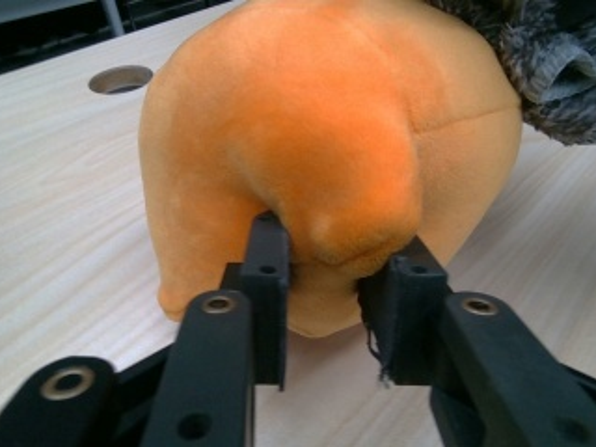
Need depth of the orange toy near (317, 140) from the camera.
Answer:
8.3 centimeters
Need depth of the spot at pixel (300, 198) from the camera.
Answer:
8.8 centimeters
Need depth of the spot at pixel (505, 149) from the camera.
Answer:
11.8 centimeters
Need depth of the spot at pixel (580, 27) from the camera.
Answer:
10.6 centimeters
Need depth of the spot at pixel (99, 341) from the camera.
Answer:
15.5 centimeters
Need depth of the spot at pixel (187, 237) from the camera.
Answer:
11.2 centimeters
